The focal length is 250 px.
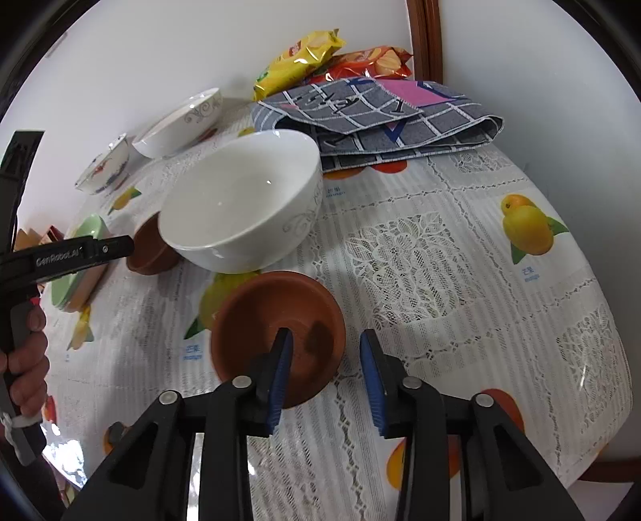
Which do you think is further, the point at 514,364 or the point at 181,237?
the point at 181,237

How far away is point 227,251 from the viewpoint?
123mm

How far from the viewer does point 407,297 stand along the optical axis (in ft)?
0.477

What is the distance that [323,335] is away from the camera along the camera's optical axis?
126mm

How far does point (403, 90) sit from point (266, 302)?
0.954ft

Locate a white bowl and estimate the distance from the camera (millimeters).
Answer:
(240,200), 193 millimeters

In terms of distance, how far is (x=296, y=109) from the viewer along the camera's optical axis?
24.2cm

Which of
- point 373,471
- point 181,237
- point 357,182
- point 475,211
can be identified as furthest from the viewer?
point 357,182

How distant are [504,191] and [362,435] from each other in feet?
0.744

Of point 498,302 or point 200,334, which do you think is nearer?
point 498,302

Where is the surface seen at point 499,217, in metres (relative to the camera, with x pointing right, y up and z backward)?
(0.143, 0.046, -0.163)

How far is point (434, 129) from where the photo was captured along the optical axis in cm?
19.5

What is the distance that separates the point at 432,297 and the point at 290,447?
0.122 metres

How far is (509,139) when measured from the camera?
28.8cm

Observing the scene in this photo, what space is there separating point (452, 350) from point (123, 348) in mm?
261

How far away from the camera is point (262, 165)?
0.186m

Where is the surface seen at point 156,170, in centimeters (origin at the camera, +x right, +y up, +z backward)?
(-28.9, 17.6, -32.2)

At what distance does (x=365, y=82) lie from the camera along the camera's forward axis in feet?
0.802
